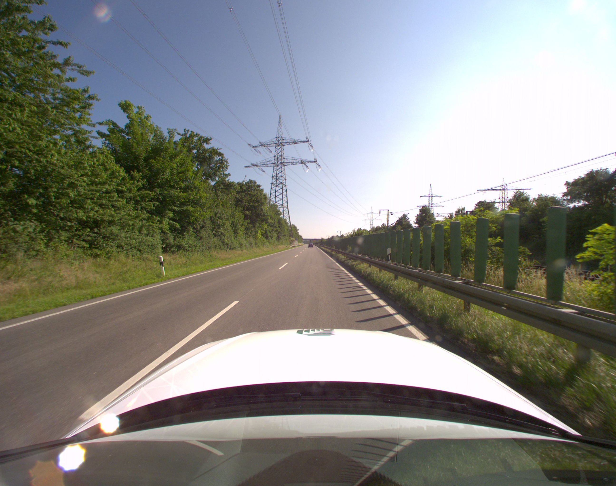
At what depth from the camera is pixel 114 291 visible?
748cm

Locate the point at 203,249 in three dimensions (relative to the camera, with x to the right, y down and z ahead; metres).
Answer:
(-9.46, 0.64, 20.05)

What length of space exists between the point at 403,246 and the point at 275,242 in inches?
2107

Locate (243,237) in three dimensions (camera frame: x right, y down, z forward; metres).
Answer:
(-10.42, -0.62, 35.02)

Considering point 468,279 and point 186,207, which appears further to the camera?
point 186,207

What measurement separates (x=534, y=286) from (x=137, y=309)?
1017 cm

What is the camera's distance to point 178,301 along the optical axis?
6.19 metres

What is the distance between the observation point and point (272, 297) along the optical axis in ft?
21.7

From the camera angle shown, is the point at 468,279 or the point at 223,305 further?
the point at 223,305

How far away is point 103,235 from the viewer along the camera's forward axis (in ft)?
40.0

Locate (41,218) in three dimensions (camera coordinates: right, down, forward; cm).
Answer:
(-1121, -93, 955)

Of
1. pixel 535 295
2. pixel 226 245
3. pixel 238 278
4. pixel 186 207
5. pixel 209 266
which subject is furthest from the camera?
pixel 226 245

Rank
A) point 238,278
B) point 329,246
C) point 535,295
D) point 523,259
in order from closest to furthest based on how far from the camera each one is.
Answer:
point 535,295
point 523,259
point 238,278
point 329,246

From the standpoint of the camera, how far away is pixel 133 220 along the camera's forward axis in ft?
43.1

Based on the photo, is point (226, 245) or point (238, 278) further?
point (226, 245)

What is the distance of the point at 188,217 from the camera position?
18.5m

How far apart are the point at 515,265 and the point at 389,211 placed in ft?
118

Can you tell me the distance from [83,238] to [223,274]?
679 centimetres

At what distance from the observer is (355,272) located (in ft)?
38.3

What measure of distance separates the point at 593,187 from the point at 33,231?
51270mm

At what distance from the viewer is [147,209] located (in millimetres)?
16874

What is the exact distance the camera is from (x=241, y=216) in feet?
106

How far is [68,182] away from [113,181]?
1.59m
